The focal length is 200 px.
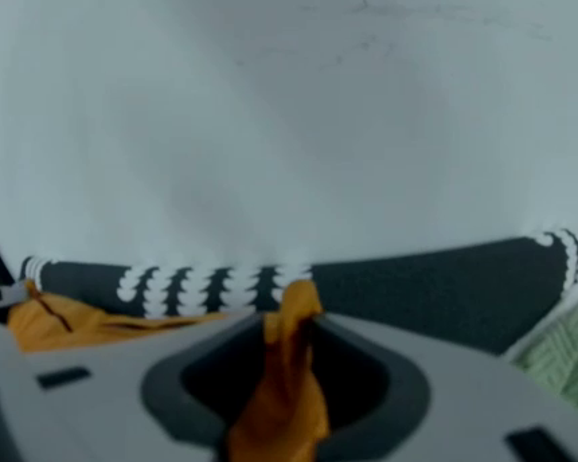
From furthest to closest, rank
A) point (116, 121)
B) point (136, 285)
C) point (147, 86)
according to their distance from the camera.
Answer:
point (136, 285), point (116, 121), point (147, 86)

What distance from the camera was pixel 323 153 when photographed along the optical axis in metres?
0.202

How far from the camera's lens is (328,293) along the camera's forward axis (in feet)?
0.760

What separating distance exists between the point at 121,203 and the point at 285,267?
0.901 feet

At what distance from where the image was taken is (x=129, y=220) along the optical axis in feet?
0.906

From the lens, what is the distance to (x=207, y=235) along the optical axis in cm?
26.9

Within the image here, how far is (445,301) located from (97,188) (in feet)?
1.761

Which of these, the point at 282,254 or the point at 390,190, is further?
the point at 282,254

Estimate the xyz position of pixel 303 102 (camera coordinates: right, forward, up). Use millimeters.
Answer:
(15, 179, 127)

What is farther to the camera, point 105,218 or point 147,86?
point 105,218

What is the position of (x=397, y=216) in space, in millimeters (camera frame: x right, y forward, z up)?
(129, 226, 16)

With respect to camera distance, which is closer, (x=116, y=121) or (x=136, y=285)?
(x=116, y=121)

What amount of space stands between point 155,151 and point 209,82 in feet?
0.367

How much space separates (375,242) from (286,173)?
13.8cm

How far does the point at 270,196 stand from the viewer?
0.763 feet

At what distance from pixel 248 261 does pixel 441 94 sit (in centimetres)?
30.8

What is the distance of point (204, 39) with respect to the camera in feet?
0.495

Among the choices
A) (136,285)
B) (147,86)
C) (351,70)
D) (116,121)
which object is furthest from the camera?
(136,285)

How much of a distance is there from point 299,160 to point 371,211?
0.336ft

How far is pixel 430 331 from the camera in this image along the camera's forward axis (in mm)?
204

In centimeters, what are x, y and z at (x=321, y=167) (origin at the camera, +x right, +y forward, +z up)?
(3.6, 21.0, 6.8)

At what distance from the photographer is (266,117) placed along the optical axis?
19.0cm

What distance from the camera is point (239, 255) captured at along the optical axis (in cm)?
27.7
